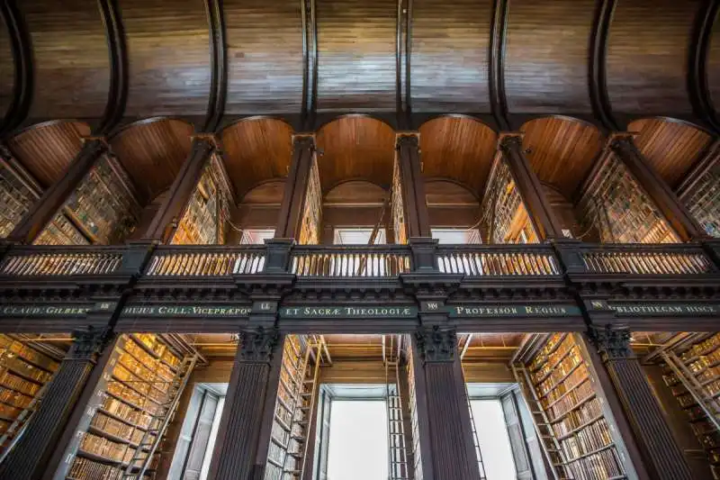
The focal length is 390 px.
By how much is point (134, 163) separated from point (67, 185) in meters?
2.50

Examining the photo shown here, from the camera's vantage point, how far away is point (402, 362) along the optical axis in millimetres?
8680

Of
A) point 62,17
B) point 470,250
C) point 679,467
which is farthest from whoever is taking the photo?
point 62,17

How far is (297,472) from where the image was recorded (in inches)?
258

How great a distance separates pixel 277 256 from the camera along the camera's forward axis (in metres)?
7.07

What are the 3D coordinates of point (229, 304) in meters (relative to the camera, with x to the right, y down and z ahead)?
(-2.23, 1.11, 6.62)

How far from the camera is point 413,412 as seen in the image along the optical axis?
652 cm

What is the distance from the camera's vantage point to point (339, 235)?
35.6 ft

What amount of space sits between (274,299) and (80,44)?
27.8ft

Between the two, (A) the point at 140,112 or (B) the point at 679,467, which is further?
(A) the point at 140,112

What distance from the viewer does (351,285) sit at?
6.60 metres

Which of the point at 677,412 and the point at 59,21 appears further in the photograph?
the point at 59,21

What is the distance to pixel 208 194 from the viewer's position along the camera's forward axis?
959cm

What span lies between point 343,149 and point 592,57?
6.66m

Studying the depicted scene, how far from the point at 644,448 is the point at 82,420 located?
305 inches

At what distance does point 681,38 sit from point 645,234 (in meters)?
5.19

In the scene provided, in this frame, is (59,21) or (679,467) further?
(59,21)

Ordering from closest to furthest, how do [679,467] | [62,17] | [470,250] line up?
[679,467], [470,250], [62,17]

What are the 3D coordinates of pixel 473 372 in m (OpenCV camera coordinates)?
(2.50, 2.91, 8.51)

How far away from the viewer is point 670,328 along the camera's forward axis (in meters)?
6.27

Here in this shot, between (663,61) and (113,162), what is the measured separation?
14001 mm

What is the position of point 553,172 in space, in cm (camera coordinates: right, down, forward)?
(555, -193, 1107)

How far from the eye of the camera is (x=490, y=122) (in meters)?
9.51
